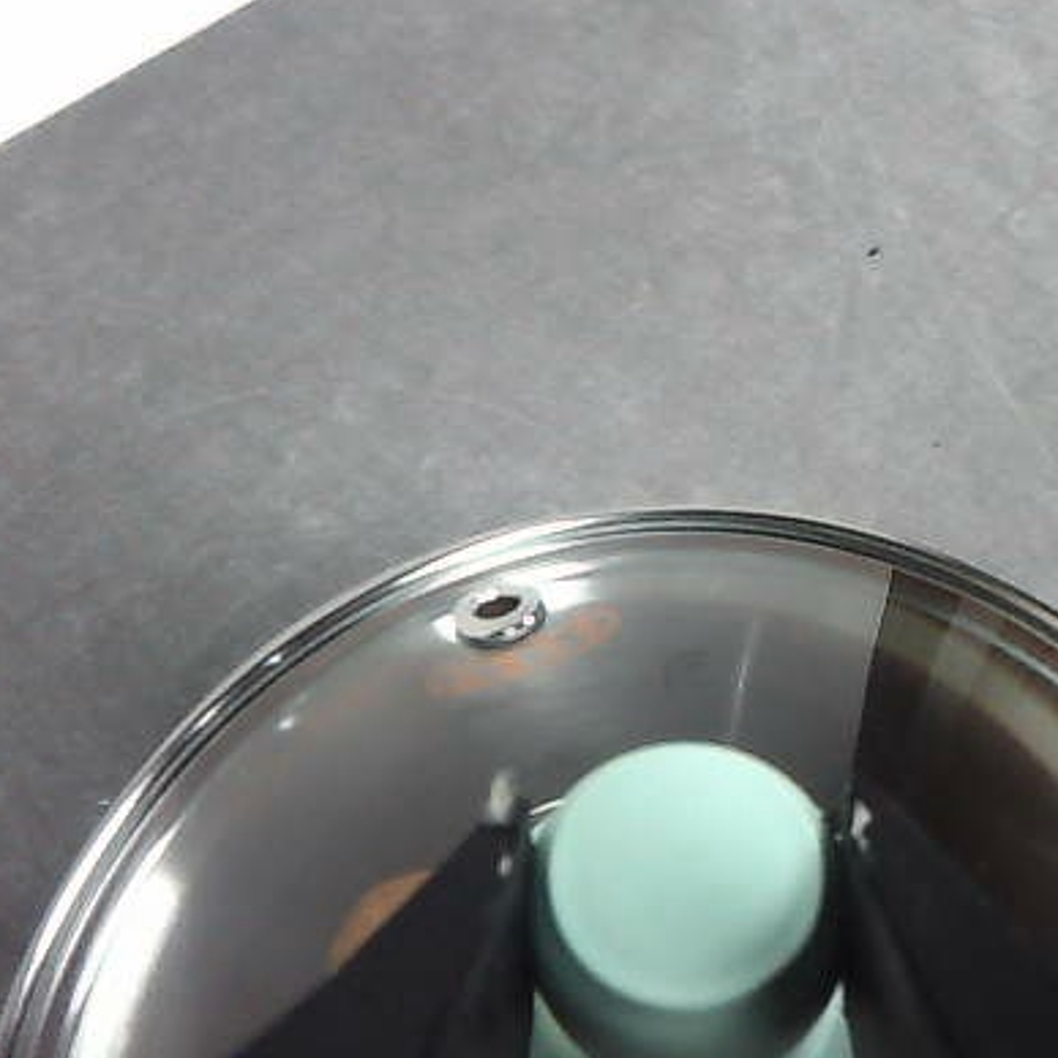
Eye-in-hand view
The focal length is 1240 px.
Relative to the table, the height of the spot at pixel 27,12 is four centimetres.
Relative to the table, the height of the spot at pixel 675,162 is zero centimetres.
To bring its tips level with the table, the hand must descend eighteen centimetres.
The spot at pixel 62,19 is three centimetres above the table.
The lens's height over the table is thirty centimetres.
